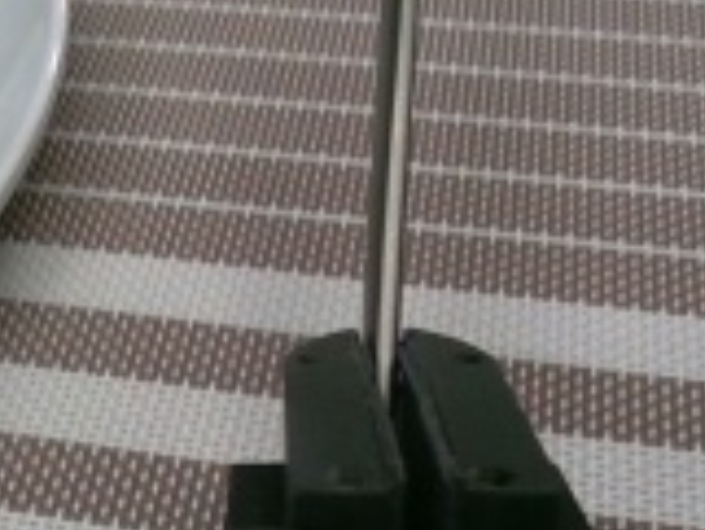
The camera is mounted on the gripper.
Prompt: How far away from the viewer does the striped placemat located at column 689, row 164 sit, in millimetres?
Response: 162

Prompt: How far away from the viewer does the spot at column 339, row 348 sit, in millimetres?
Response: 106

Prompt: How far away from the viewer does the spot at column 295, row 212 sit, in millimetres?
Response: 156

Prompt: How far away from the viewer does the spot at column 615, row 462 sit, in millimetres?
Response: 127

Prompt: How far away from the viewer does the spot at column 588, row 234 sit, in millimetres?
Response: 153

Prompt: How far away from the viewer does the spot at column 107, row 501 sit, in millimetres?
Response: 124

